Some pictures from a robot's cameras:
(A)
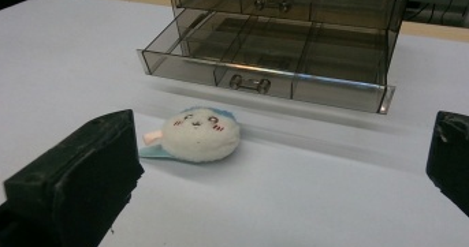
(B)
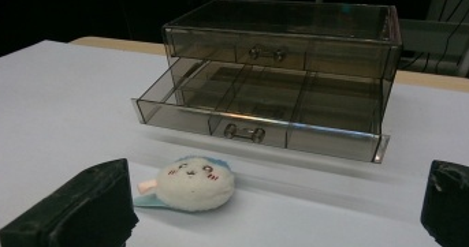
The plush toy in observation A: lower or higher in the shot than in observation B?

higher

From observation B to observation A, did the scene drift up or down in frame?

up

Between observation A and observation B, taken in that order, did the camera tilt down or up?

up

